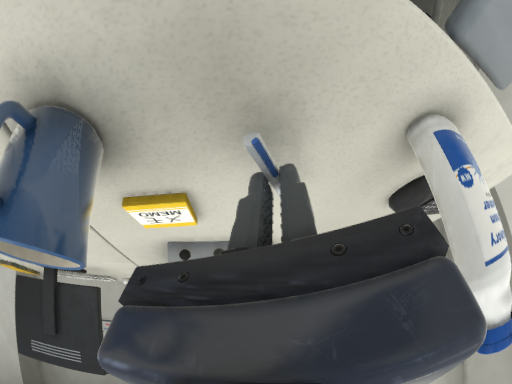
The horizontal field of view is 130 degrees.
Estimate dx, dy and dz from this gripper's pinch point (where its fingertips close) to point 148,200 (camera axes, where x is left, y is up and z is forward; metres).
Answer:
(0.128, -0.017, 0.065)

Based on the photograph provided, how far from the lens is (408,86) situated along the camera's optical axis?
12.5 centimetres

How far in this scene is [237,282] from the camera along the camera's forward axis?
0.200 feet

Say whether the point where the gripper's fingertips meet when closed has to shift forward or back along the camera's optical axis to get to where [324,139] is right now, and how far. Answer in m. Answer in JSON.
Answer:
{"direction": "forward", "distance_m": 0.022}

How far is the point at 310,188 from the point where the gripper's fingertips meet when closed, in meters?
0.115

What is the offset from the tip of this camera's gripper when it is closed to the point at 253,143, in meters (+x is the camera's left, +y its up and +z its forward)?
(0.015, 0.015, -0.049)

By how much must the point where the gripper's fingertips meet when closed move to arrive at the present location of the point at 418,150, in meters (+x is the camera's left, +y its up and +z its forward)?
(-0.127, 0.028, 0.003)

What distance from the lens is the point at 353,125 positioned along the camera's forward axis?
16.3cm

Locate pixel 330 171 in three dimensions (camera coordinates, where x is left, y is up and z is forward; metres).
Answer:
(-0.078, 0.021, 0.227)

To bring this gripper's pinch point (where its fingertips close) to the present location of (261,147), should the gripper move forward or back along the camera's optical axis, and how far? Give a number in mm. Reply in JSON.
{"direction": "back", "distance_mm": 44}

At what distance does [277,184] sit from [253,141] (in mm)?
53

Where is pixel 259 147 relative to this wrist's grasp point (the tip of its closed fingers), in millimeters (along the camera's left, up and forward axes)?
(12, 14, -45)

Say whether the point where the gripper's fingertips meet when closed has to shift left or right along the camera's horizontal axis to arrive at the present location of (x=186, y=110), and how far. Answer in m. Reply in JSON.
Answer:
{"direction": "left", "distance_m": 0.058}

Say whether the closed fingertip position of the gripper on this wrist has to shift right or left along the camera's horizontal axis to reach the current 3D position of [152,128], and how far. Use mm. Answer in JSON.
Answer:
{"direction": "left", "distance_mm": 85}

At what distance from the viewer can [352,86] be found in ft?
0.417

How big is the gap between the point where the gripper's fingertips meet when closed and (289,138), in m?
0.040

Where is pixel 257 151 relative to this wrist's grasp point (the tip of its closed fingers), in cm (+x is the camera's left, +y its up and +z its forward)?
(1.3, 1.3, -4.2)

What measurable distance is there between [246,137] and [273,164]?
0.025 m

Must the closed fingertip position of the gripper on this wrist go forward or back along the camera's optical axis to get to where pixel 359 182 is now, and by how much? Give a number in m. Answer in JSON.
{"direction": "forward", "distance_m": 0.106}
